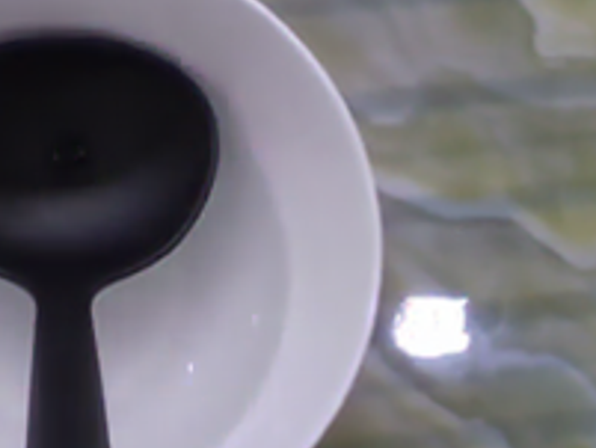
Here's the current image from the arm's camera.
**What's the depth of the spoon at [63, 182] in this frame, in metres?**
Estimated at 0.347 meters.

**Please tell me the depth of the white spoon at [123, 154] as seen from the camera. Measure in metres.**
I don't see the white spoon anywhere in the frame.

